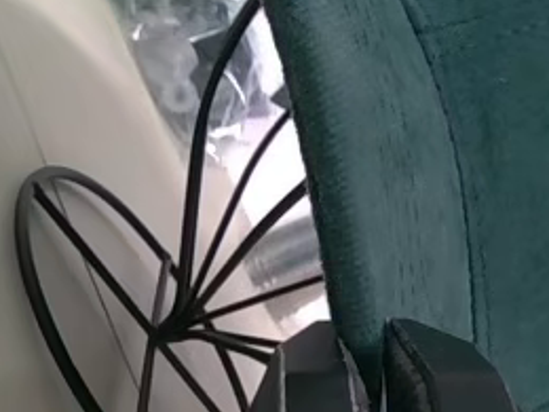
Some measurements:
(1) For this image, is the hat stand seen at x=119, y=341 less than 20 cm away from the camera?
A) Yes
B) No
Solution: B
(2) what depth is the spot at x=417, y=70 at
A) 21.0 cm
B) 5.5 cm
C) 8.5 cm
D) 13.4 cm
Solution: D
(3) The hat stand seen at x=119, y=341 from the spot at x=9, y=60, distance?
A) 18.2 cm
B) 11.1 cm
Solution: B
